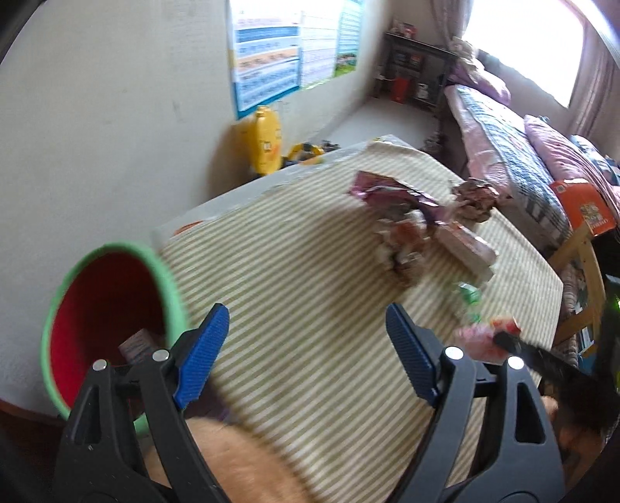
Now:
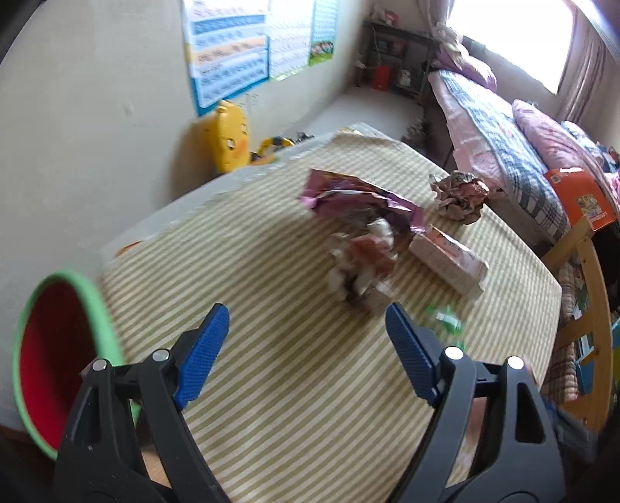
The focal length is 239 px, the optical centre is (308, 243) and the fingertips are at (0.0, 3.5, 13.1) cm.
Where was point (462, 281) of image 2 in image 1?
[476, 264]
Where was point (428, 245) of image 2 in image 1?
[449, 234]
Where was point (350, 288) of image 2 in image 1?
[395, 260]
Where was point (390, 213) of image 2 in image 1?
[420, 208]
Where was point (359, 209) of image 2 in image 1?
[396, 204]
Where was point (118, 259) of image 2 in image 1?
[179, 236]
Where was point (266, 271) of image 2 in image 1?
[322, 249]
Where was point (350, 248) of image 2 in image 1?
[393, 229]
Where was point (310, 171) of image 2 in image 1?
[356, 171]
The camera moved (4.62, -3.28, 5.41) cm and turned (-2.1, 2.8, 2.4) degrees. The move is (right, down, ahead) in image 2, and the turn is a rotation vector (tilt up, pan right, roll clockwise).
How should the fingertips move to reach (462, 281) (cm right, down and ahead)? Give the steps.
Same point in image 1: (476, 264)
Lens distortion: too large to triangulate
Depth ~ 21.9 cm
Right of the camera ~ 16.7 cm
Down from the camera ~ 4.2 cm
From the fingertips = (right, down, depth) - fingertips = (16.7, 4.2, 21.9) - (0.0, 3.5, 13.1) = (16.7, 0.7, 8.8) cm
Between the fingers? no
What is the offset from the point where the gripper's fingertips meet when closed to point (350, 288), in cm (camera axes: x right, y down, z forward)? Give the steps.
Same point in image 1: (395, 260)
Lens distortion: small
Corrected for the turn = (395, 260) rotated by (2.1, -2.8, -2.4) degrees = (382, 248)
Parallax in y = 248 - 288 = -40 px
Pixels from centre = 248 - 243 = 5 px
Depth = (focal length * move down - pixels from centre * move ahead) / parallax = (239 * (-3.28) - 5 * 5.41) / (-40) = (-783.92 - 27.05) / (-40) = -810.97 / (-40) = 20.3 cm
Right of the camera ~ 3.7 cm
Down from the camera ~ 3.9 cm
From the fingertips = (right, down, depth) - fingertips = (3.7, 3.9, 20.3) - (0.0, 3.5, 13.1) = (3.7, 0.4, 7.2) cm
Between the fingers? no
